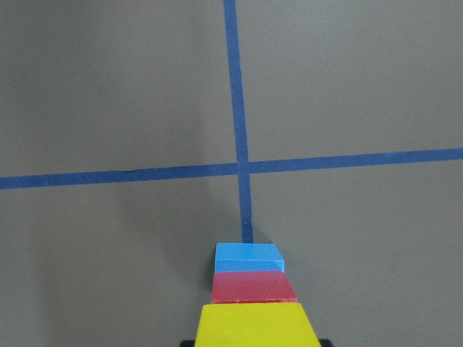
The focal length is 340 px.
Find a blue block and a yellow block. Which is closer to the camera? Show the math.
Blue block: pixel (234, 256), depth ≈ 24.8 cm
Yellow block: pixel (275, 324), depth ≈ 15.0 cm
Depths: 15.0 < 24.8
Closer to the camera: yellow block
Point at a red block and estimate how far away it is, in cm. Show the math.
Location: (249, 285)
Opposite edges: (212, 287), (290, 286)
Size in the image = √((290 - 212)² + (287 - 286)²) = 78 px
Actual size ≈ 4.9 cm
Distance from the camera = focal length · actual size / size in the image = 340 · 4.9 / 78 = 21.4 cm
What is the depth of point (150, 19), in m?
0.280
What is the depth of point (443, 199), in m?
0.293
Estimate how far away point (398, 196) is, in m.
0.292
